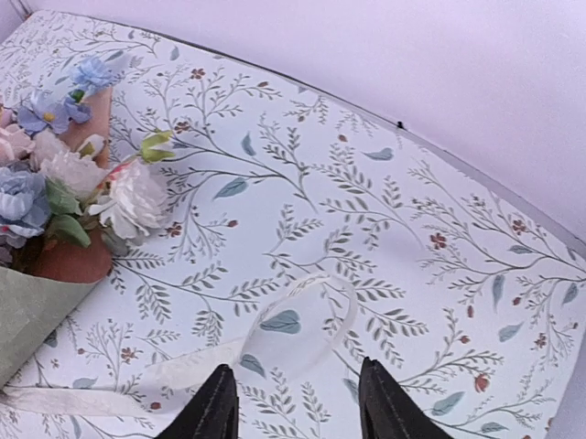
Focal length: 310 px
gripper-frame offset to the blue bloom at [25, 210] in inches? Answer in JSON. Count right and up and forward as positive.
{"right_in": -8.1, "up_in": 0.7, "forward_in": 3.9}
